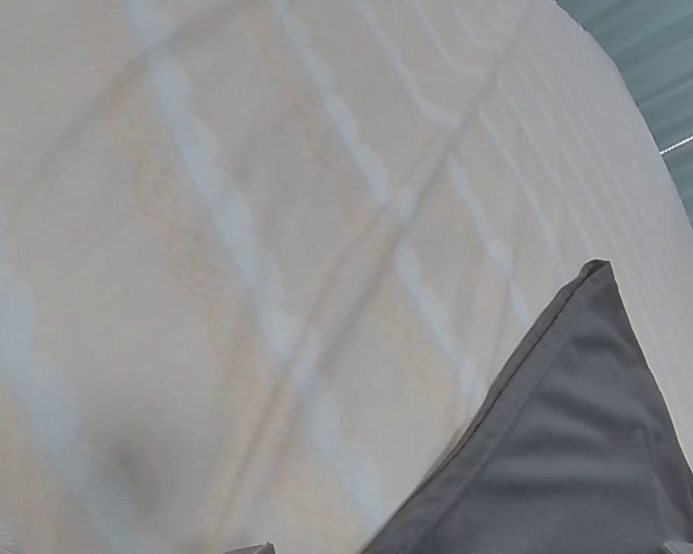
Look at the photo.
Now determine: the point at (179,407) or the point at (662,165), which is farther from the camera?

the point at (662,165)

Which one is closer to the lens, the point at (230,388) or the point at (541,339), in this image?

the point at (230,388)

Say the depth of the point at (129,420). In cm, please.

about 11.3 cm

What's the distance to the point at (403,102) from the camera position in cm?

about 24.2 cm

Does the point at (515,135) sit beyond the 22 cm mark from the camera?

yes

